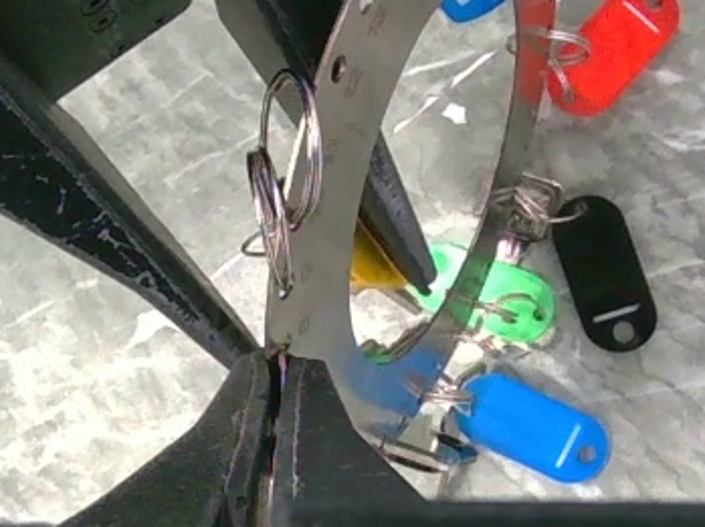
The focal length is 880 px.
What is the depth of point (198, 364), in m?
0.328
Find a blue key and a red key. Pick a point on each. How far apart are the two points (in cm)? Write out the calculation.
Blue key: at (528, 427), depth ≈ 25.9 cm
Red key: at (629, 29), depth ≈ 25.3 cm
Offset in the image plane ≈ 11.9 cm
Depth offset = 25.9 - 25.3 = 0.6 cm
Distance = √(offset in the image plane² + depth offset²) = √(11.9² + 0.6²) = 11.9 cm
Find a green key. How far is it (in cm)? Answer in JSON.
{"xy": [516, 320], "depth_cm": 26.9}
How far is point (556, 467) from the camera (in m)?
0.256
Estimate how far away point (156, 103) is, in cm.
34.2
